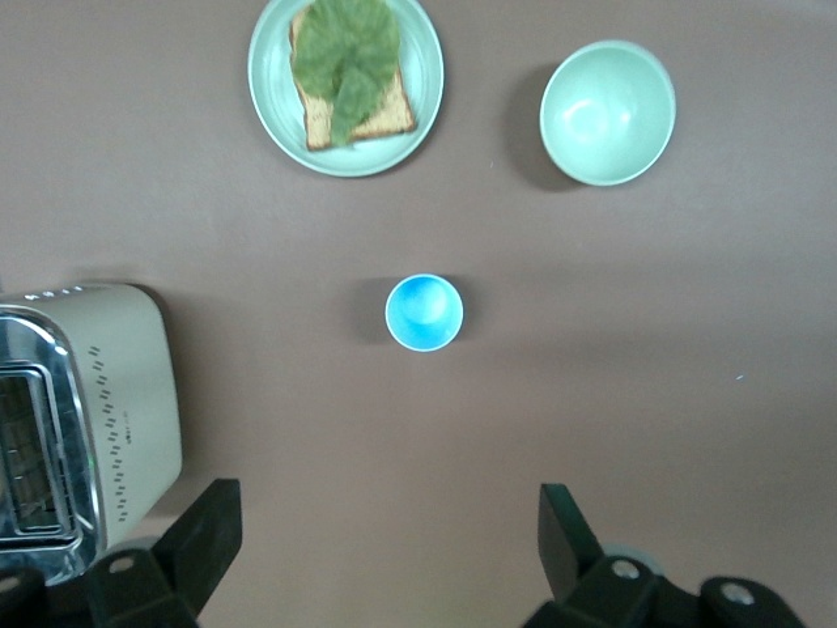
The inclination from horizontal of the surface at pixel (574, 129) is 7 deg.
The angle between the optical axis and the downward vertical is 10 deg.
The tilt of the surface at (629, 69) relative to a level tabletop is 48 deg.
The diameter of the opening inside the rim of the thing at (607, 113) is 127mm.
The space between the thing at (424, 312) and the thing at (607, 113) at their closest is 168mm.
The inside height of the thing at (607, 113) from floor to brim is 36mm.
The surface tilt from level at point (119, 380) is 89 deg.
